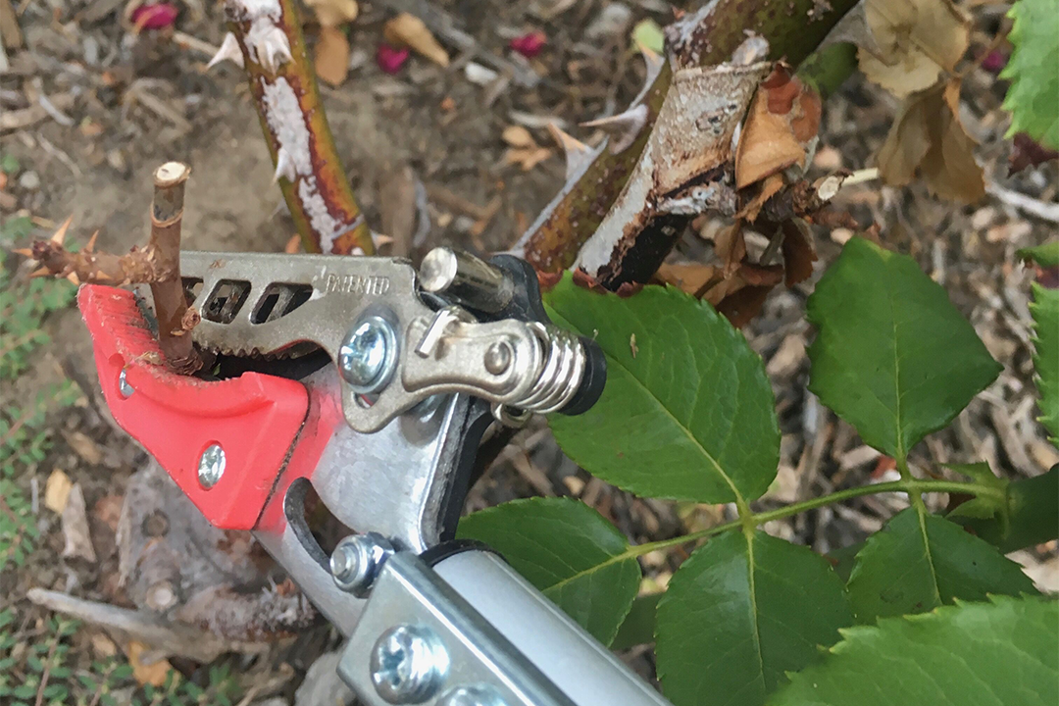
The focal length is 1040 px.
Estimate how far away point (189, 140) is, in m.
0.320
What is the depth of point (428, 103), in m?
0.331
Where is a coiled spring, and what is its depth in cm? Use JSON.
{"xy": [548, 376], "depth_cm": 13.5}
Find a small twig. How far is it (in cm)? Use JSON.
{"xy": [144, 627], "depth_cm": 26.2}
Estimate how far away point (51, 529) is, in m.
0.280
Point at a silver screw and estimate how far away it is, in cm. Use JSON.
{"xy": [369, 355], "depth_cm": 15.4}
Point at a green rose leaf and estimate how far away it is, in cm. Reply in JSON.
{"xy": [671, 397], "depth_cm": 18.0}
